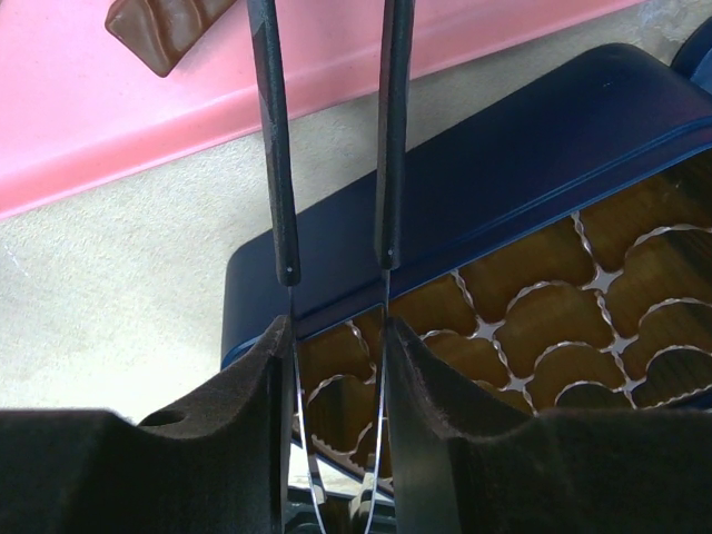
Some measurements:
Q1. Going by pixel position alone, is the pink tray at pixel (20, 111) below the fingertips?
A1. No.

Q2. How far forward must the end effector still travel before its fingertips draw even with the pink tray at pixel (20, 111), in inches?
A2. Approximately 2.0 in.

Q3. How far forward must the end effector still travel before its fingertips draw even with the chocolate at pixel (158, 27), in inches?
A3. Approximately 1.8 in.

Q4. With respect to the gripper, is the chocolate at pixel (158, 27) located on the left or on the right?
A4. Left, judging by the image.

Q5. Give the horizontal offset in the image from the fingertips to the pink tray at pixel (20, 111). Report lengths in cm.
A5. Roughly 9.9 cm left for the pink tray at pixel (20, 111).

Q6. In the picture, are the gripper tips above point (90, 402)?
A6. Yes.

